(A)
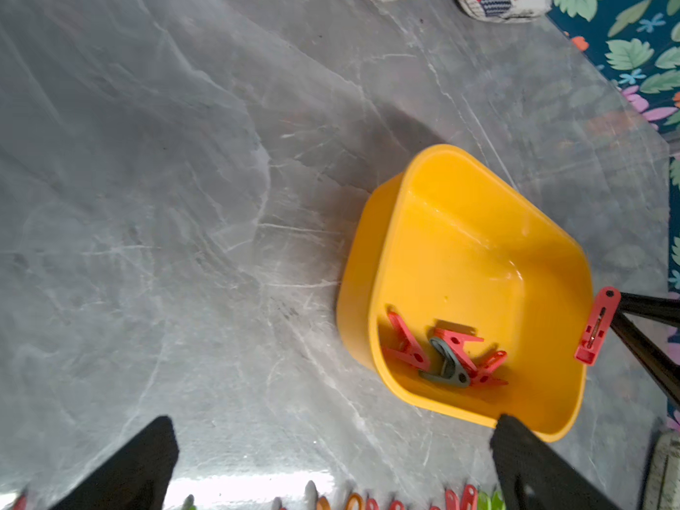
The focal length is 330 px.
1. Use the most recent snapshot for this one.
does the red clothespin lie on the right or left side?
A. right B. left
A. right
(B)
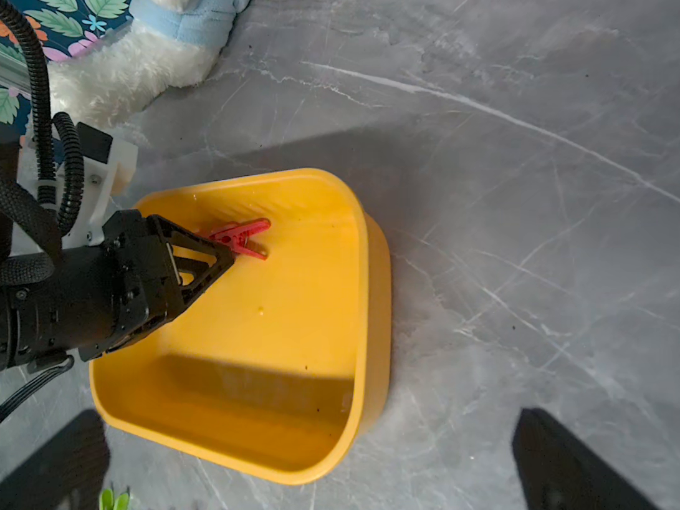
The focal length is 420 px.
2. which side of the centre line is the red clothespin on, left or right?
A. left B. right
A. left
